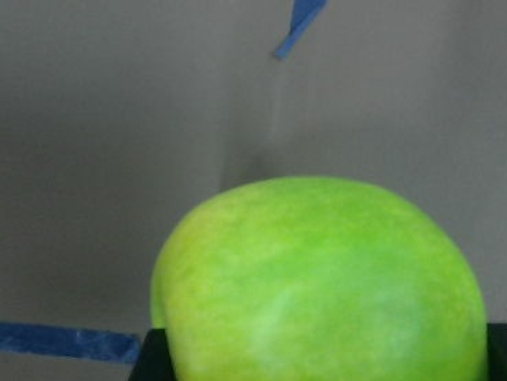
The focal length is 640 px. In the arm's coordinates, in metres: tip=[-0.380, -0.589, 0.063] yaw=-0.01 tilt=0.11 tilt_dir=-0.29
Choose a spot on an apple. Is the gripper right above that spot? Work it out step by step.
Apple: pixel (319, 319)
Spot straight below the gripper: (327, 351)
Gap right in the image: about -0.005 m
Gap up in the image: about 0.017 m
Image right, in the arm's axes = (cos(yaw), sin(yaw)) = (cos(-0.01), sin(-0.01)) = (1.000, -0.010)
Image up, in the arm's axes = (-sin(yaw), cos(yaw)) = (0.010, 1.000)
Move = gap right * image right + gap up * image up = -0.005 * (1.000, -0.010) + 0.017 * (0.010, 1.000) = (-0.005, 0.017) m
Goal = tip + move = (-0.380, -0.589) + (-0.005, 0.017) = (-0.385, -0.572) m
Length of the move = sqrt((-0.005)^2 + 0.017^2) = 0.018 m
Lined up (within 0.02 m)? 0.018 < 0.02, so yes
